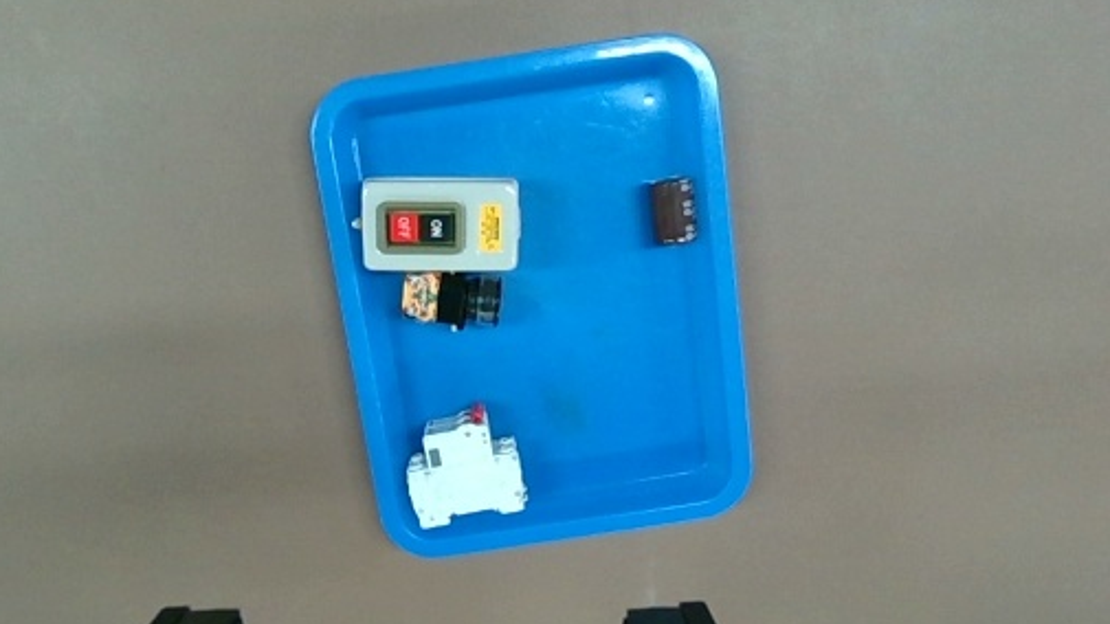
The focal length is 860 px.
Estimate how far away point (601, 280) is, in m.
0.586
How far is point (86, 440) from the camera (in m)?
0.604
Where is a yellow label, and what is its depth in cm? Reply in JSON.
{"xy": [489, 238], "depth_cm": 52.8}
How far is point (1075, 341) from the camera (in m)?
0.599
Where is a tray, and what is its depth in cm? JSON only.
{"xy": [609, 365], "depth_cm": 59.9}
